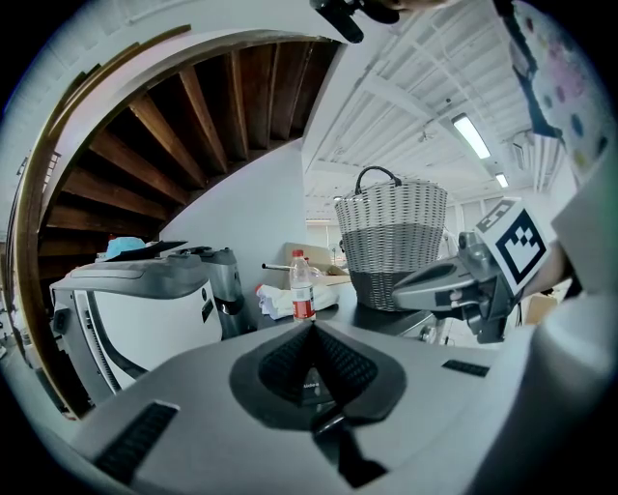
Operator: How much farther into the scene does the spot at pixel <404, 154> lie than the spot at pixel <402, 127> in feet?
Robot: around 2.0 ft
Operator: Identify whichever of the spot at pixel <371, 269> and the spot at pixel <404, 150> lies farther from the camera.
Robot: the spot at pixel <404, 150>
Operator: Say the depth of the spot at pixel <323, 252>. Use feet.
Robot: around 5.7 ft
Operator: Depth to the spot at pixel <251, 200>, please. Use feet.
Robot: around 5.0 ft
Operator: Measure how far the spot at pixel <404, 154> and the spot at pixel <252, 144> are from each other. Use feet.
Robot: around 8.0 ft
